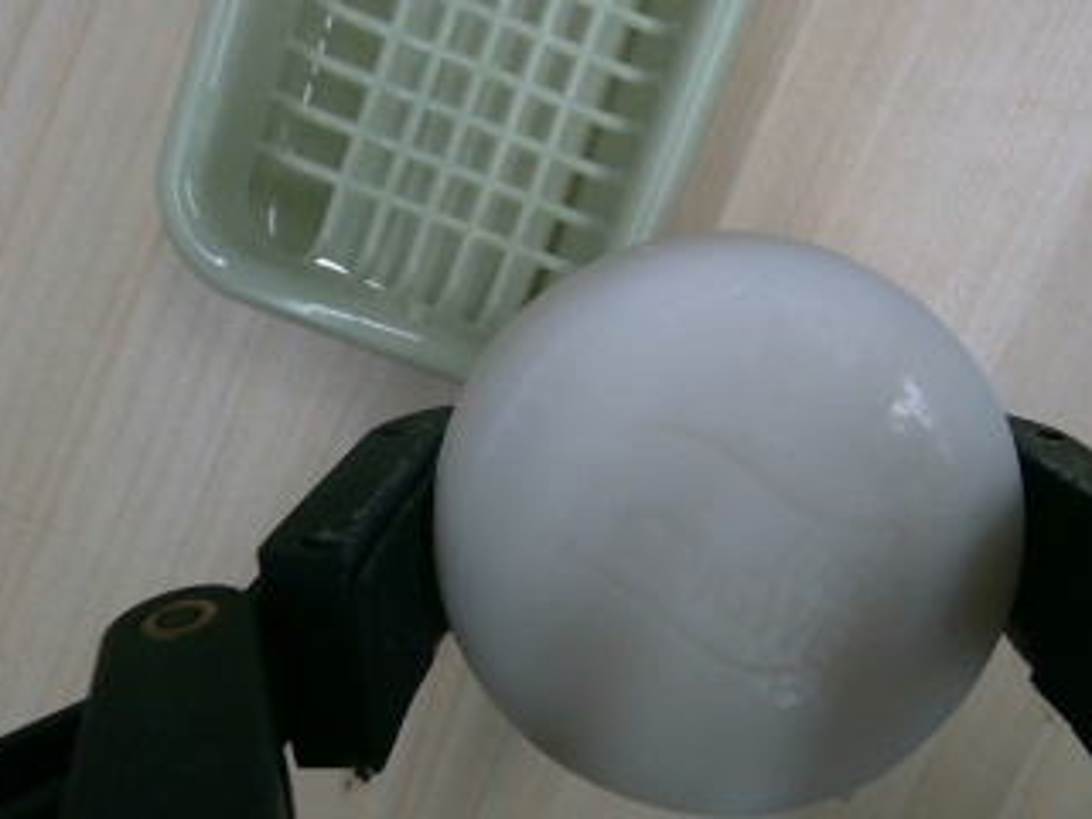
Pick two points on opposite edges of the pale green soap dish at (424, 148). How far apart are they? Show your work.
True size: about 8.9 cm
Edge pixels: (162, 189), (677, 189)
Apparent size = 677 - 162 = 515 px
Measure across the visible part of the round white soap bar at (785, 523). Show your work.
True size: about 6.1 cm
Edge pixels: (438, 523), (1018, 523)
Apparent size = 1018 - 438 = 580 px
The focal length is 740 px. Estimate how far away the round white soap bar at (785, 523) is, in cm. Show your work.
Distance = focal length * true size / apparent size = 740 * 6.1 / 580 = 7.8 cm
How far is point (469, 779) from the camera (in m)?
0.178
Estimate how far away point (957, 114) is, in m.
0.160
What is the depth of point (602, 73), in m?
0.145
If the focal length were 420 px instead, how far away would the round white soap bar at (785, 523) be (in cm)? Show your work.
Distance = focal length * true size / apparent size = 420 * 6.1 / 580 = 4.4 cm
